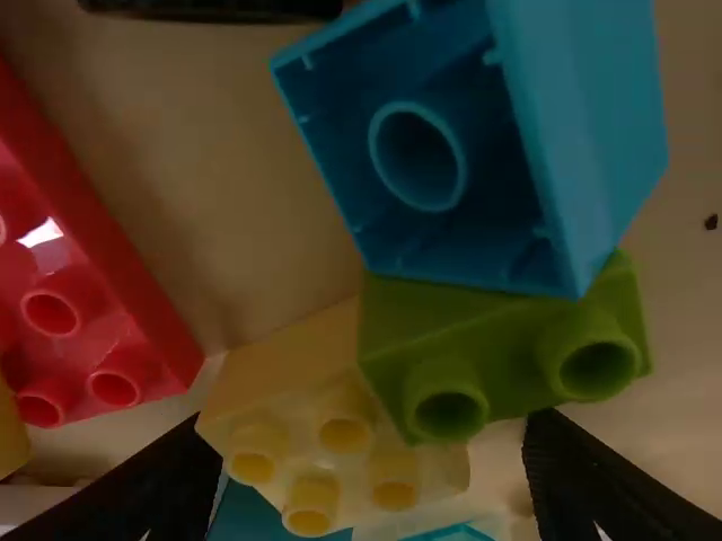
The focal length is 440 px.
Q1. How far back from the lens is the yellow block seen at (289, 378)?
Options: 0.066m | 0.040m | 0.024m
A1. 0.066m

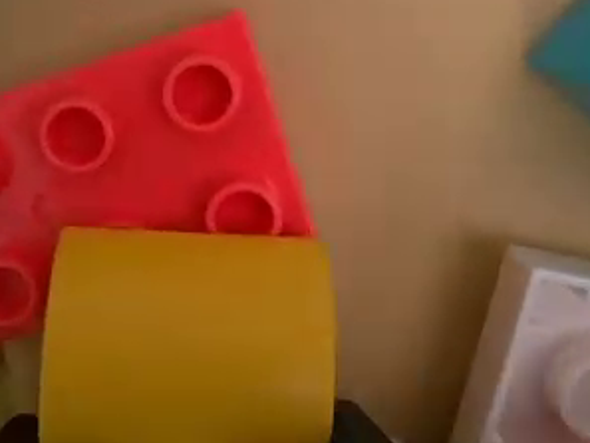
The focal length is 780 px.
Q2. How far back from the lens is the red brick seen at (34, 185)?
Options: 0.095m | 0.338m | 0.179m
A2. 0.095m

